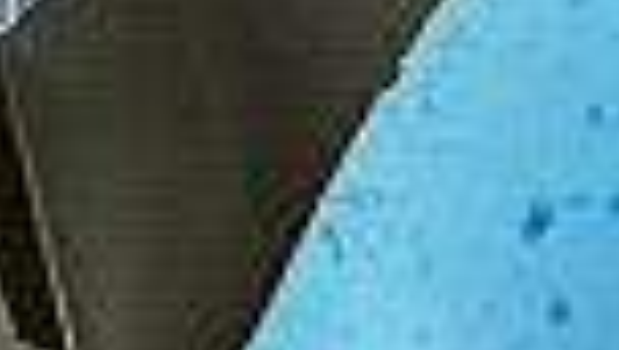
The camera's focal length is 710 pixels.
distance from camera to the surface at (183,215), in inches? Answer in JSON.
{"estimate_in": 14.2}
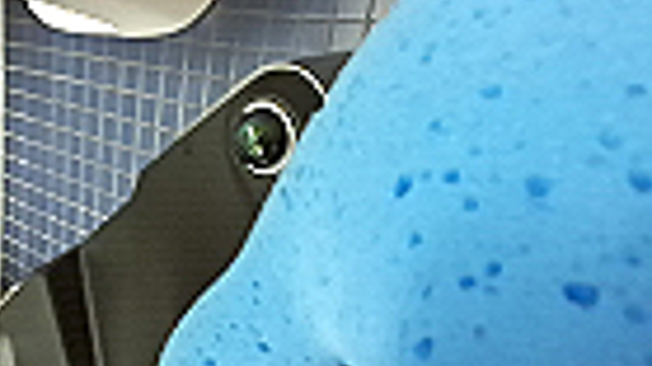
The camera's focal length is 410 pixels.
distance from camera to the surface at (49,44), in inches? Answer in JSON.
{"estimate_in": 31.5}
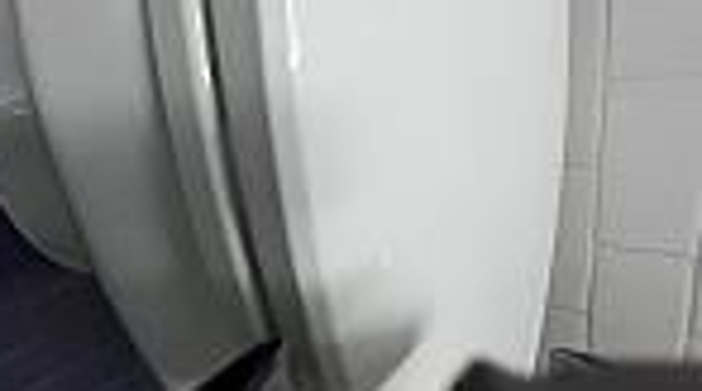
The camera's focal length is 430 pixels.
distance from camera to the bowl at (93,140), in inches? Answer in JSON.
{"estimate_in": 4.9}
